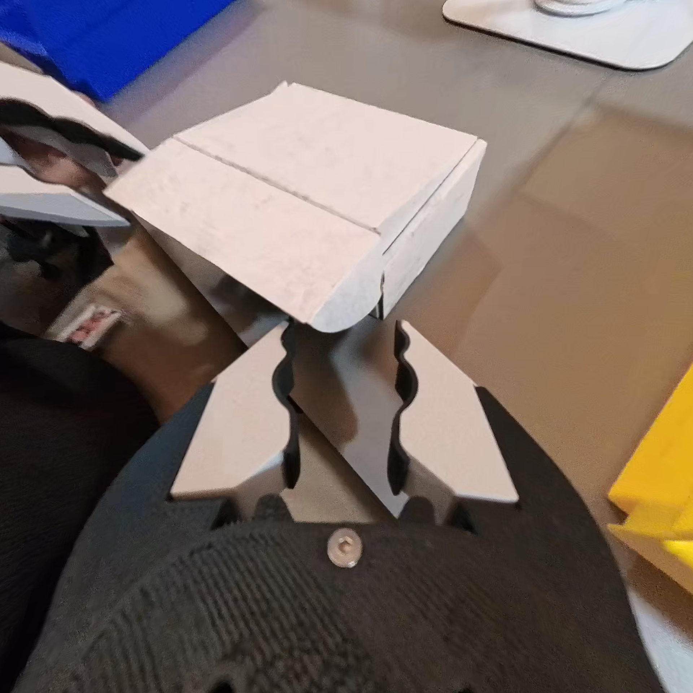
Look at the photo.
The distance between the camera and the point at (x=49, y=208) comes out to 6 inches.
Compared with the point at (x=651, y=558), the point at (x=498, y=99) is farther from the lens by 6 inches.
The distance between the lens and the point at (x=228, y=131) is 7 inches.
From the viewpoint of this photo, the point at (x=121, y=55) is 13 inches away.
